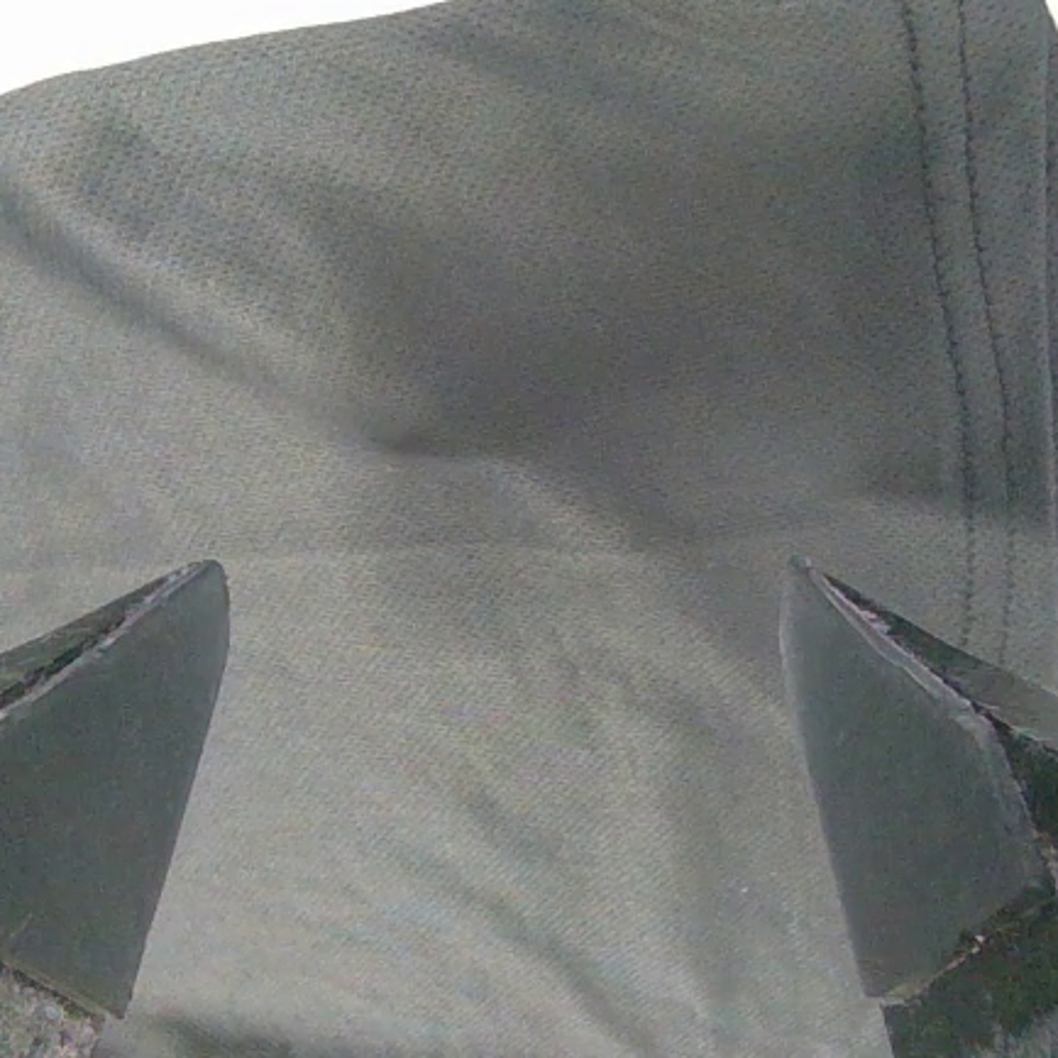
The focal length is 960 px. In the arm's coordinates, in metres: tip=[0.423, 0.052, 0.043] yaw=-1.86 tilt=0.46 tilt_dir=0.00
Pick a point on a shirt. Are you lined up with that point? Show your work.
Shirt: at (465, 423)
Going straight down, the gripper lands at: (528, 498)
Gap right in the picture ≈ -0.011 m
Gap up in the picture ≈ 0.013 m
Picture right, in the arm's axes = (cos(yaw), sin(yaw)) = (cos(-1.86), sin(-1.86)) = (-0.285, -0.958)
Picture up, in the arm's axes = (-sin(yaw), cos(yaw)) = (0.958, -0.285)
Move = gap right × picture right + gap up × picture up = -0.011 × (-0.285, -0.958) + 0.013 × (0.958, -0.285) = (0.016, 0.007) m
New position = tip + move = (0.423, 0.052) + (0.016, 0.007) = (0.439, 0.059) m
Distance to move = √(0.016² + 0.007²) = 0.017 m
Lined up (within 0.02 m)? 0.017 < 0.02, so yes
